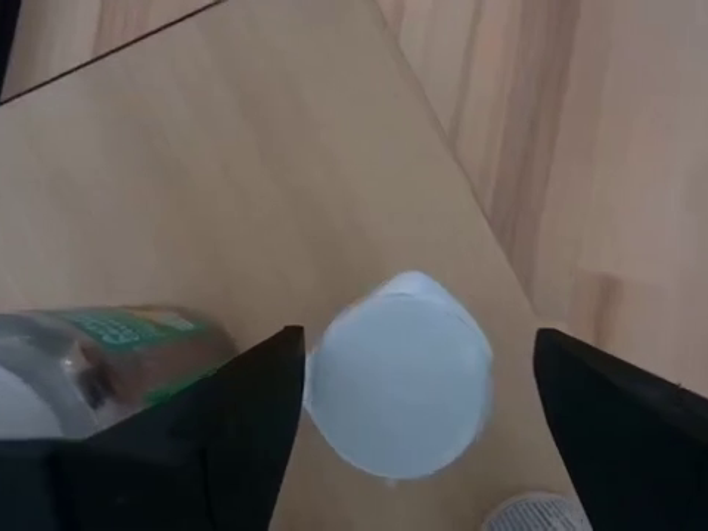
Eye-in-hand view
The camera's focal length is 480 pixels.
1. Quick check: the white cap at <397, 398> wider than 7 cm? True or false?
False
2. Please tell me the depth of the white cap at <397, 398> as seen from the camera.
Its depth is about 10.3 cm.
